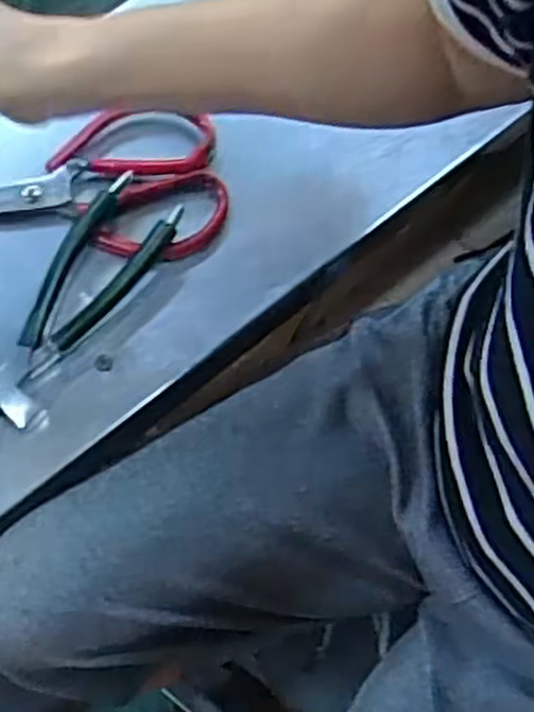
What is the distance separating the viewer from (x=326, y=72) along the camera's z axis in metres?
0.426

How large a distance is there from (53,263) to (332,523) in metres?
0.238

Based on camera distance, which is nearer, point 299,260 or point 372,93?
point 372,93

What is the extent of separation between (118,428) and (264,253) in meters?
0.151

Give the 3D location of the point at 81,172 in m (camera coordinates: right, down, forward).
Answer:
(-0.122, -0.117, 0.537)

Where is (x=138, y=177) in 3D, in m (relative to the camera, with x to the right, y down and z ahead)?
(-0.085, -0.113, 0.541)

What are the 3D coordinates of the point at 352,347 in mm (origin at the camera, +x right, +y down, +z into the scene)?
(53, -3, 551)

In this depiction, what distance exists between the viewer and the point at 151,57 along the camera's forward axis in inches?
15.53

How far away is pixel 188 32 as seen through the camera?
39.8 cm

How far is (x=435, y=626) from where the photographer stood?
0.542 metres

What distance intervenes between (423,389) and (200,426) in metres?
0.139

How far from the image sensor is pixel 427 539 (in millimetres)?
503

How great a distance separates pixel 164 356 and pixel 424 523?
0.621 feet

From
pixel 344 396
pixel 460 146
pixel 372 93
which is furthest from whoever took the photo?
pixel 460 146

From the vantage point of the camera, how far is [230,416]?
516 millimetres

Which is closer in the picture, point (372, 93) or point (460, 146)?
point (372, 93)

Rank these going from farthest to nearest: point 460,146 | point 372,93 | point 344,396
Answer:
point 460,146
point 344,396
point 372,93

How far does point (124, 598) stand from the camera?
1.484 feet

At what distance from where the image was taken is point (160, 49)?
1.296ft

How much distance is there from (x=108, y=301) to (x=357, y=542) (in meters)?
0.218

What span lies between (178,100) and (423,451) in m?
0.250

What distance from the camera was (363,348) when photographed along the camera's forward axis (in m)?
0.550
